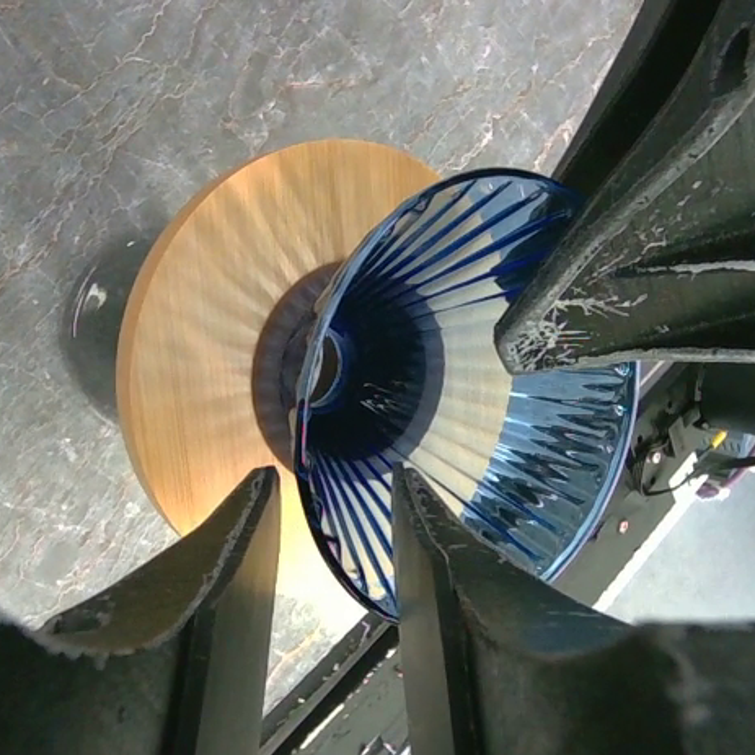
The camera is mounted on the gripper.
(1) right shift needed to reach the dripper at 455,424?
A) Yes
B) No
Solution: A)
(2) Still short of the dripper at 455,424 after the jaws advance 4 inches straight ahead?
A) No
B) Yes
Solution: A)
